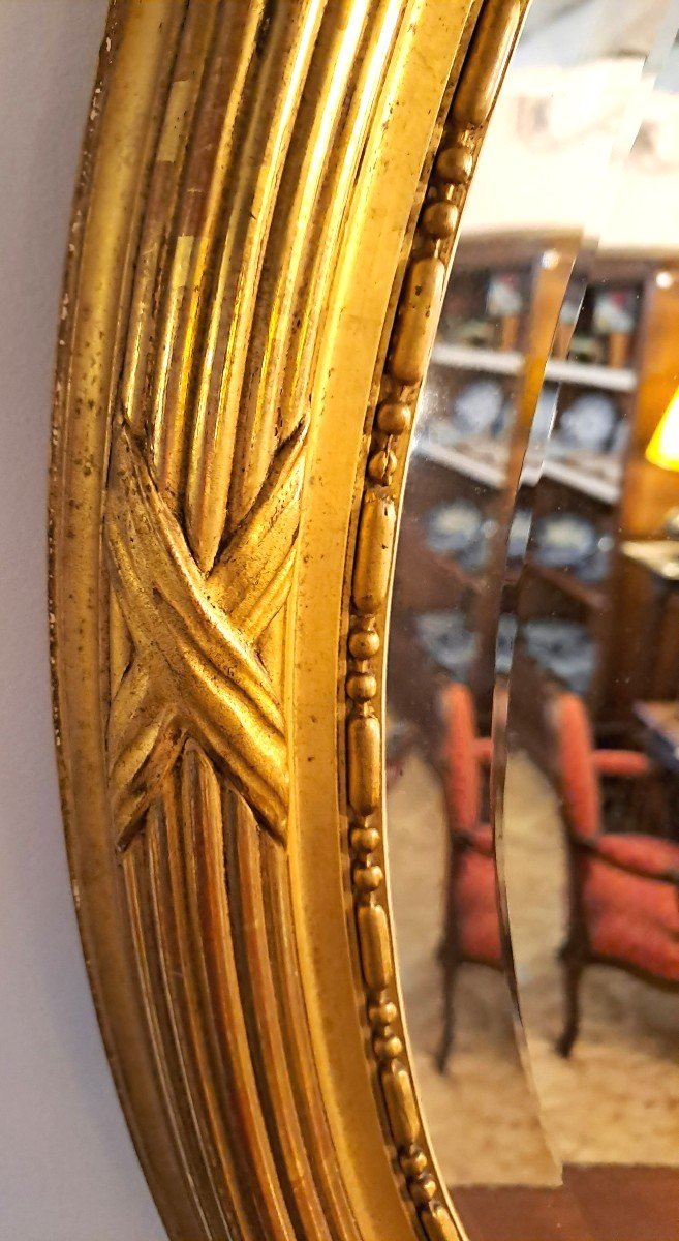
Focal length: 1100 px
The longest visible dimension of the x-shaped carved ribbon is 3.9 inches.
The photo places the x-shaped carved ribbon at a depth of 10.2 inches.
